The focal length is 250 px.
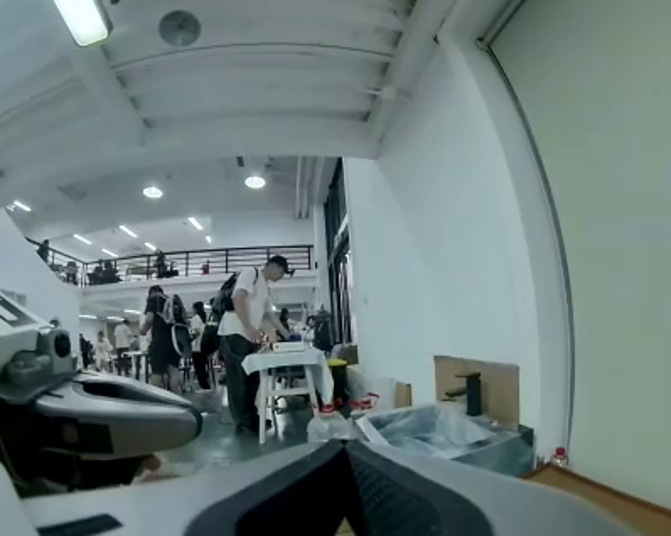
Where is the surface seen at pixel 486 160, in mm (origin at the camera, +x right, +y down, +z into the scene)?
(616, -466, 947)

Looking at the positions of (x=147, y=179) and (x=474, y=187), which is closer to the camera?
(x=474, y=187)

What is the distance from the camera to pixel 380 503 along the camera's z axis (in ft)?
0.21

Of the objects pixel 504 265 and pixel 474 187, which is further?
pixel 474 187

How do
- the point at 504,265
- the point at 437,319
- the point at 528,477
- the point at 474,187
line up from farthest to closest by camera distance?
the point at 437,319, the point at 474,187, the point at 504,265, the point at 528,477

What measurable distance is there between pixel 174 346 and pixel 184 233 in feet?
12.05

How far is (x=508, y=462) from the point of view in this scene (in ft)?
1.76

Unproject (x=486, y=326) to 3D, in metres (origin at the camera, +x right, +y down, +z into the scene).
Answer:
(0.628, 0.225, 0.930)

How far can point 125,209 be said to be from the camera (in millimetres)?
5142

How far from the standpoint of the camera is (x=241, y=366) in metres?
1.96

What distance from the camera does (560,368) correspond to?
64.6 cm

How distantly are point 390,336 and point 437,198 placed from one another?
1.18 m

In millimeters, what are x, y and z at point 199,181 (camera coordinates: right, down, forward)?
(-3164, -2116, 5600)

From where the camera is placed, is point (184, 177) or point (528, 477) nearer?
point (528, 477)

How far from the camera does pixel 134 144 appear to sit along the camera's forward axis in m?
1.68

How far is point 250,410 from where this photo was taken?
196.1 cm

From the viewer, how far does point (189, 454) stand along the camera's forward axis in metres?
1.50

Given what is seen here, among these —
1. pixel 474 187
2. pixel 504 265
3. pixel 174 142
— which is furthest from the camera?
pixel 174 142

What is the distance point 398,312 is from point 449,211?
90.1 centimetres

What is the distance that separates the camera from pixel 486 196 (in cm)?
95.9

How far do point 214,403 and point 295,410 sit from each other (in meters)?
1.18

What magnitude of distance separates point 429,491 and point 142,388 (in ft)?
0.69

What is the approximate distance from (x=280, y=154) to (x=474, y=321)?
192.6 cm
